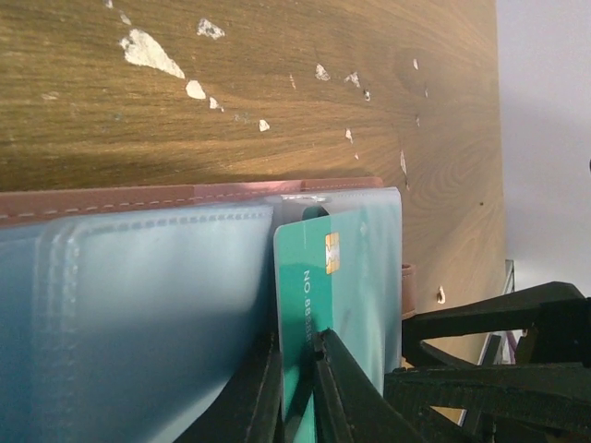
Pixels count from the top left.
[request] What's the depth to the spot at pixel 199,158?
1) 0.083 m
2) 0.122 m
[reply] 1
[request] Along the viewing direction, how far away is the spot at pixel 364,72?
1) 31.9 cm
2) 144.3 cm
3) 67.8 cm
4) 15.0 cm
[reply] 4
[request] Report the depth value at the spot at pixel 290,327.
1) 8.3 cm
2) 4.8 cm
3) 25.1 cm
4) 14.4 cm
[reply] 1
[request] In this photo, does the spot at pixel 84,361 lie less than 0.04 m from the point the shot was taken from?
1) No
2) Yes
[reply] 1
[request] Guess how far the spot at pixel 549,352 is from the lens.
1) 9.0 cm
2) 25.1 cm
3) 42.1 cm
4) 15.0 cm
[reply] 4
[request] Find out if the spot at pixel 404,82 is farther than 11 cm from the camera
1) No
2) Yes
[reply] 2
